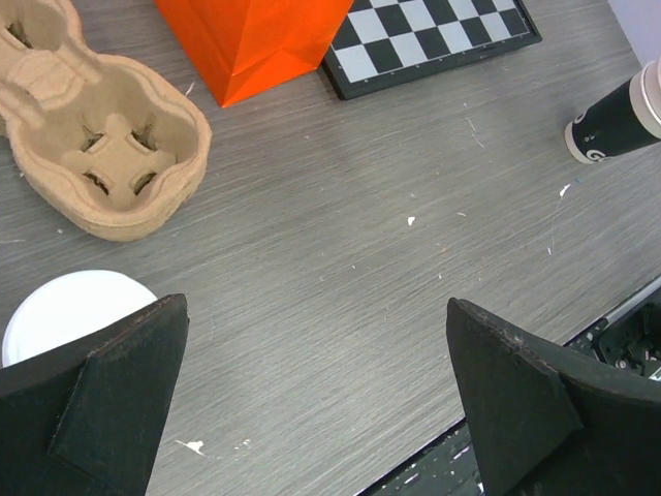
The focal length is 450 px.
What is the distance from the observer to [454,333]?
0.139 metres

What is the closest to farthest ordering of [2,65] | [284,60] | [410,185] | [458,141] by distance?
1. [2,65]
2. [284,60]
3. [410,185]
4. [458,141]

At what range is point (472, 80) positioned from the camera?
20.94 inches

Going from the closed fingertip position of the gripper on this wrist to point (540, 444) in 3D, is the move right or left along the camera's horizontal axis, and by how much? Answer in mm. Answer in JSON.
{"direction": "right", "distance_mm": 45}

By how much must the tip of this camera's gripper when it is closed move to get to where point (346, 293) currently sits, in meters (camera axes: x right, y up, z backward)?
(0.019, -0.023, -0.255)

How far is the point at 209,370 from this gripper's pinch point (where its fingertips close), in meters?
0.227

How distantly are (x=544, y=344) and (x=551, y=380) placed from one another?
0.065 feet

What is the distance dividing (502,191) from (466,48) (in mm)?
170

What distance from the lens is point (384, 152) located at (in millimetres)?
458

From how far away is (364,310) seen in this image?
1.336ft

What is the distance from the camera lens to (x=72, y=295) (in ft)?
0.848

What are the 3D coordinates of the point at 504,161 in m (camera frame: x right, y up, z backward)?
(0.202, 0.100, -0.521)

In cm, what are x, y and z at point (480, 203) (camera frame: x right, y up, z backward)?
(16.5, 4.9, -49.2)

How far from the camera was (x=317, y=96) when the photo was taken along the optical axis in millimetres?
442

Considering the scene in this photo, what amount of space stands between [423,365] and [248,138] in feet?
0.866

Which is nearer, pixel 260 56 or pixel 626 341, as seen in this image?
pixel 260 56

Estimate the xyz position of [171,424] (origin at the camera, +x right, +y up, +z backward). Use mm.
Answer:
(-117, -130, -325)

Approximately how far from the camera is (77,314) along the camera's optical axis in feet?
0.854

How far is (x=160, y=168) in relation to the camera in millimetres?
322

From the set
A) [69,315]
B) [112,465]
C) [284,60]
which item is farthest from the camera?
[284,60]

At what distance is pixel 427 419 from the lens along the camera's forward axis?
16.01 inches

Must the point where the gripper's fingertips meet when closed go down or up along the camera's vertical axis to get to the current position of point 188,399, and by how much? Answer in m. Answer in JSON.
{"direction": "down", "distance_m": 0.096}

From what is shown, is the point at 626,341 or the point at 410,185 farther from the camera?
the point at 626,341

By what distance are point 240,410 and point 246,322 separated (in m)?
0.068

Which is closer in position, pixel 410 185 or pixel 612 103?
pixel 410 185

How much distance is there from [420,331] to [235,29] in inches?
11.82

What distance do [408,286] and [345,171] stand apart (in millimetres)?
127
